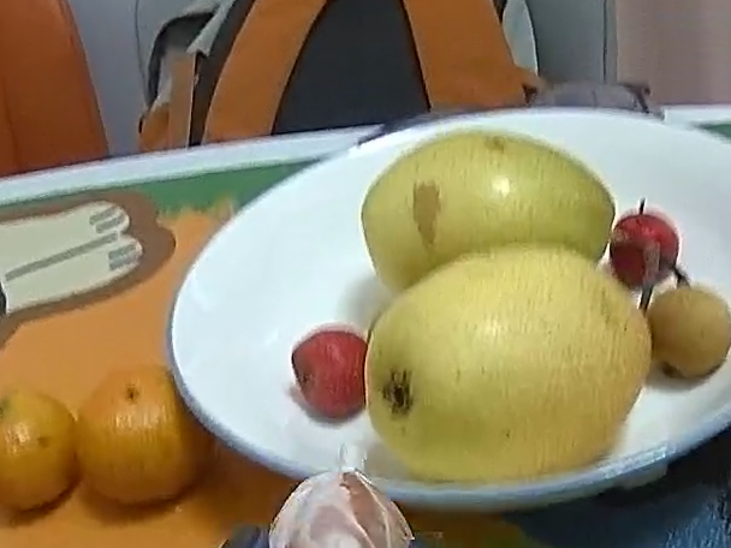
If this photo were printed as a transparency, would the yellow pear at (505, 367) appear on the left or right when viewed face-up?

Right.

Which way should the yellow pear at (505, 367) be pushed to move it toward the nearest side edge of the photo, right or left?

Right.

